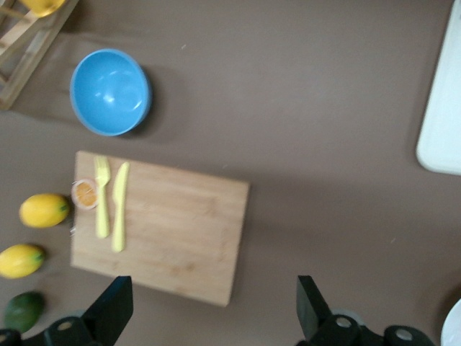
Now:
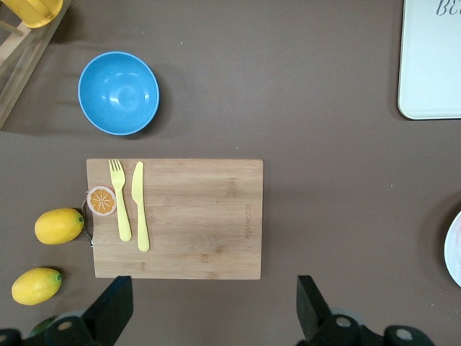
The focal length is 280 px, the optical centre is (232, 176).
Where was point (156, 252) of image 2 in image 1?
[129, 255]
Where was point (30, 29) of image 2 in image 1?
[37, 18]
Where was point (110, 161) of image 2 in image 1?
[97, 157]
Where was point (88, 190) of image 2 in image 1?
[74, 181]
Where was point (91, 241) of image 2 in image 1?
[70, 231]
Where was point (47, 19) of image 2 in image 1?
[50, 10]
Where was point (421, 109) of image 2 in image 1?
[443, 161]
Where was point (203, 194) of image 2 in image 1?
[182, 207]
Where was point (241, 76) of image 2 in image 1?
[241, 91]
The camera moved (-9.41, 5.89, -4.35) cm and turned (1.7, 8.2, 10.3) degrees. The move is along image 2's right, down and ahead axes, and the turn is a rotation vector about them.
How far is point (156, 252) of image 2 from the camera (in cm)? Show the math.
In image 1: (129, 255)
Lens distortion: small
With the camera's turn undone = (129, 255) rotated by (-1.7, -8.2, -10.3) degrees = (98, 292)
Shift in x = 98 − 156 = -58 px
Pixels from centre = 98 − 232 = -134 px
Depth = (focal length × move right − pixels from centre × move ahead) ÷ shift = (280 × (-9.41) − (-134) × (-4.35)) ÷ (-58) = (-2634.8 − 582.9) ÷ (-58) = -3217.7 ÷ (-58) = 55.5 cm
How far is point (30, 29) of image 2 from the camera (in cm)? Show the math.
In image 1: (37, 18)
Lens distortion: small
With the camera's turn undone = (37, 18) rotated by (-1.7, -8.2, -10.3) degrees = (-55, 54)
Shift in x = -55 − 30 = -85 px
Pixels from centre = -55 − 232 = -287 px
Depth = (focal length × move right − pixels from centre × move ahead) ÷ shift = (280 × (-9.41) − (-287) × (-4.35)) ÷ (-85) = (-2634.8 − 1248.45) ÷ (-85) = -3883.25 ÷ (-85) = 45.7 cm
